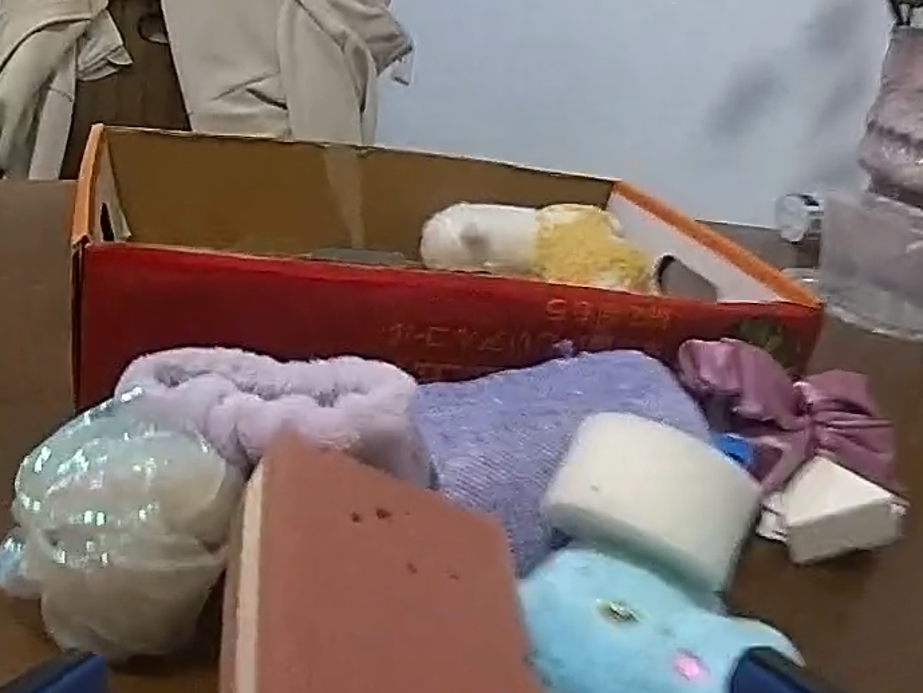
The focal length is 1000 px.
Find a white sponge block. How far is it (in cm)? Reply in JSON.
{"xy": [649, 496], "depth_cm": 26.3}
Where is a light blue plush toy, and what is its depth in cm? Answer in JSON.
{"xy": [642, 670], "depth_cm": 23.7}
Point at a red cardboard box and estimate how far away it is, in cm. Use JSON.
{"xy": [428, 308], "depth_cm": 38.1}
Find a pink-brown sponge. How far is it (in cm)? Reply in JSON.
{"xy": [387, 657], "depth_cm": 20.7}
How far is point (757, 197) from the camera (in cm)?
116.8
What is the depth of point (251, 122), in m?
1.193
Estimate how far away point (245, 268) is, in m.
0.354
